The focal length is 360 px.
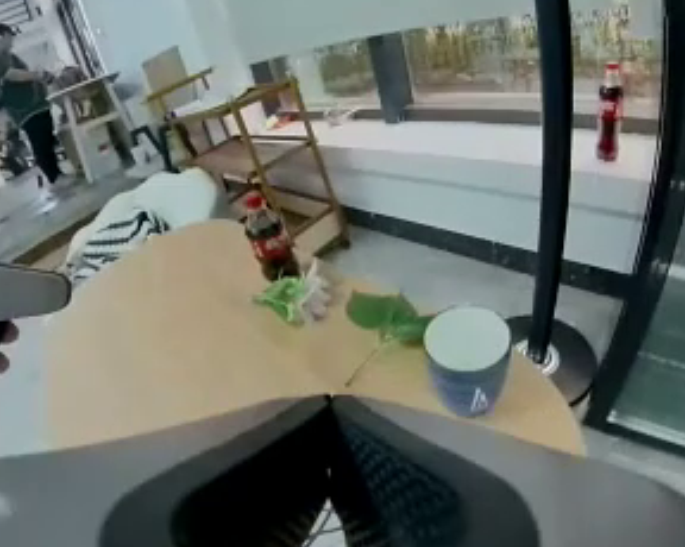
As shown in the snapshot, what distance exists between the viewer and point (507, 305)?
3.139ft

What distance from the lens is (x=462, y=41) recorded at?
1.005 m

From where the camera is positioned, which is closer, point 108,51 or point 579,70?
point 579,70

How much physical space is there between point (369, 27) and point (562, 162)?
91.3 cm

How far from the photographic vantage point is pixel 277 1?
1215mm

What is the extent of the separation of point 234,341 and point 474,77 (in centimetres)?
113.1

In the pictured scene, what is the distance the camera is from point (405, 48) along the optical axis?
114.3 cm

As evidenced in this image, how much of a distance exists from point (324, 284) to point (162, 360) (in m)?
0.261

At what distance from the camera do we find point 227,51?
1.540 meters

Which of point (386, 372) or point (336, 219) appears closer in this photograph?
point (386, 372)

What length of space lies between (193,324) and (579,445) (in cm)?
51.0

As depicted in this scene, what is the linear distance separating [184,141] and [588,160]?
4.973 feet

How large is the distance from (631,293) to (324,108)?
1.503 m

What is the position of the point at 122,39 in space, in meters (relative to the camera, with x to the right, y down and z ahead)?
(-1.615, -1.648, 2.013)

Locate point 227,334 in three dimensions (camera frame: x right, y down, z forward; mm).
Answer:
(-164, 89, 503)

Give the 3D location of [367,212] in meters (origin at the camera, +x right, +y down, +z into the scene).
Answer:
(0.097, -0.235, 1.376)

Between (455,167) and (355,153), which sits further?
(355,153)

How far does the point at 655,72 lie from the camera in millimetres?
665

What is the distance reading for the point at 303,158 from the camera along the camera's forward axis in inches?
55.92

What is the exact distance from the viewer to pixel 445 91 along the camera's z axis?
1.184m

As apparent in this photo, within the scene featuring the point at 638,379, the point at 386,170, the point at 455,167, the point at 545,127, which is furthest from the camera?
the point at 386,170

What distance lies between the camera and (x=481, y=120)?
3.526 feet

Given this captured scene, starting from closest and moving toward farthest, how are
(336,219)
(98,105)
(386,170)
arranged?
(386,170)
(336,219)
(98,105)
